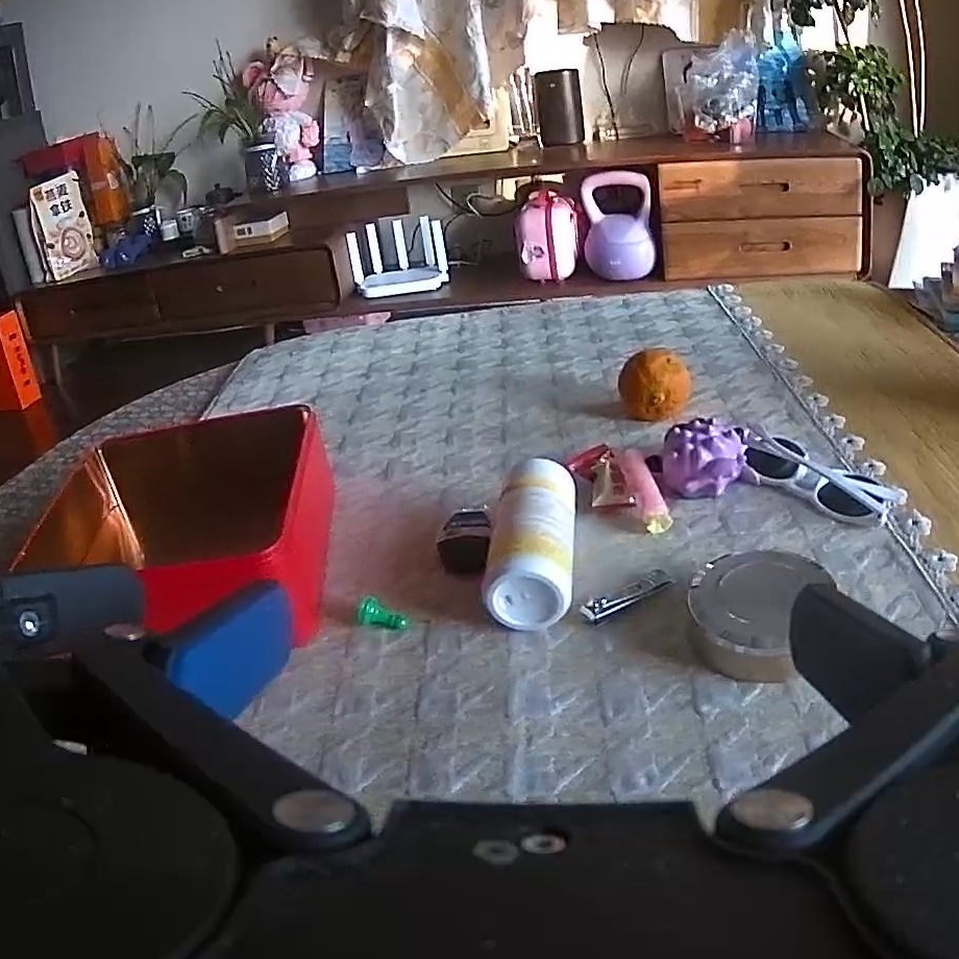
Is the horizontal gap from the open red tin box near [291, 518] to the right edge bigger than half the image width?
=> Yes
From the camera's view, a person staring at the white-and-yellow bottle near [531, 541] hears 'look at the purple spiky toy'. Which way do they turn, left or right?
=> Right
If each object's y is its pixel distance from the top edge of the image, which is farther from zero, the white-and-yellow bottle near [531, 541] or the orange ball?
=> The white-and-yellow bottle
